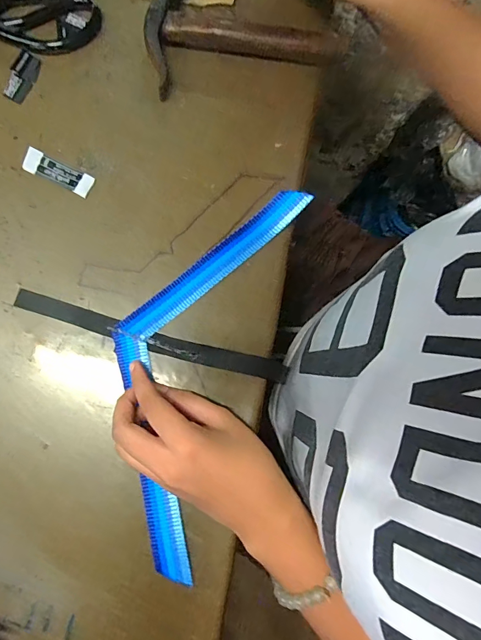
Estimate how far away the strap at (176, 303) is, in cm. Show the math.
Endpoints: (282, 191), (161, 575)
Actual span ≈ 31.9 cm
Span in the image = √((282 − 161)² + (575 − 191)²) = 403 px
Focal length ≈ 390 px
Depth = focal length × actual span / span in the image = 390 × 31.9 / 403 = 30.9 cm
